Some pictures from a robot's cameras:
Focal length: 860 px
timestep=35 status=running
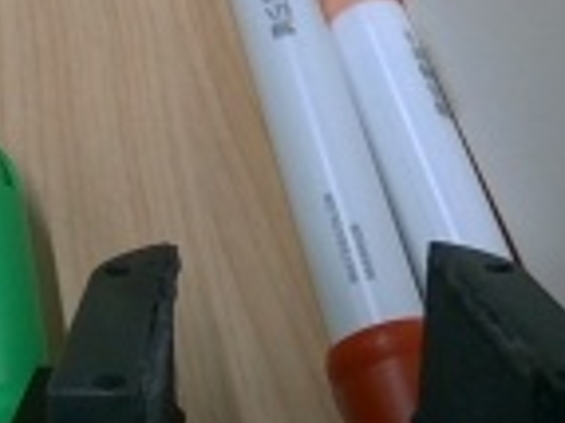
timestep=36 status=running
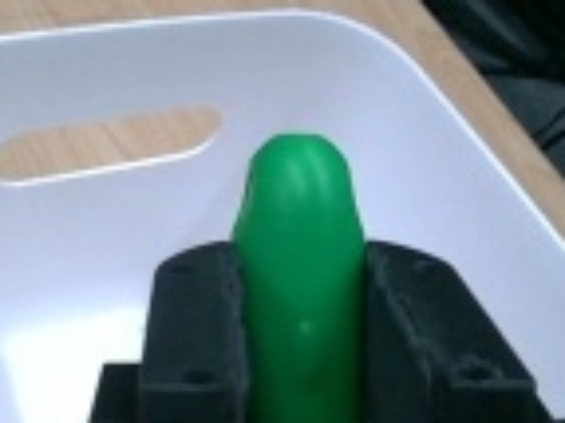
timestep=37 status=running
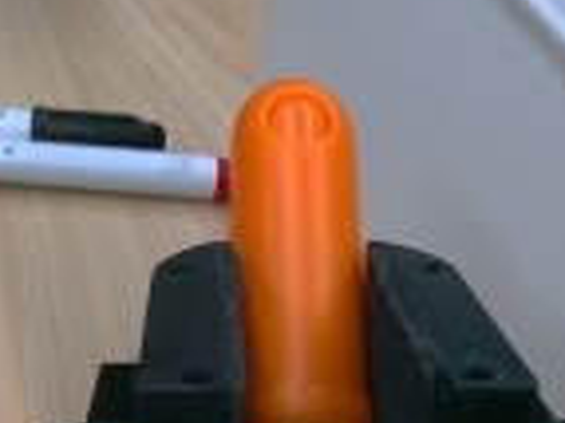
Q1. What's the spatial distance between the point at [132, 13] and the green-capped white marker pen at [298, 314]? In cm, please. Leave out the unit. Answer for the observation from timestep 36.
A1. 42.9

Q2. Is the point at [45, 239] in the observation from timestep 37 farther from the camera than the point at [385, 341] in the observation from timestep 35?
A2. yes

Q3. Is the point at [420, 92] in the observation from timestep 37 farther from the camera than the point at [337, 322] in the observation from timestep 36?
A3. yes

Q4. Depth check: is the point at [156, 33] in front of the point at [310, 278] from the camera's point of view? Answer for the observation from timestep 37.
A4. no

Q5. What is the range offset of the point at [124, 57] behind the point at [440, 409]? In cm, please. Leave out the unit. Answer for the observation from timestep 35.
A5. 6.6

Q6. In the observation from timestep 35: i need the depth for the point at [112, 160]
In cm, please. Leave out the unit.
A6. 14.2

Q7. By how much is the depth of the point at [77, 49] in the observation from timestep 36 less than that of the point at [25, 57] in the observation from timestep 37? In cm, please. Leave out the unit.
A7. 9.1

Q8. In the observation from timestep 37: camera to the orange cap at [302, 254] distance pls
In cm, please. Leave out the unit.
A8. 11.0

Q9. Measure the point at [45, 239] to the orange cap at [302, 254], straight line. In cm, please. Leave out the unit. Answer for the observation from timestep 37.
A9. 18.7

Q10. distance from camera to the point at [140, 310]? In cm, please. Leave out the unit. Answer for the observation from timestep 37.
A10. 26.9

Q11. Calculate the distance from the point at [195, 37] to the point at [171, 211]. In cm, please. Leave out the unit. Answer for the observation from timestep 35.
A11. 3.7

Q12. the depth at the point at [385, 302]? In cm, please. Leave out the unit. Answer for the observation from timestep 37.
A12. 9.3

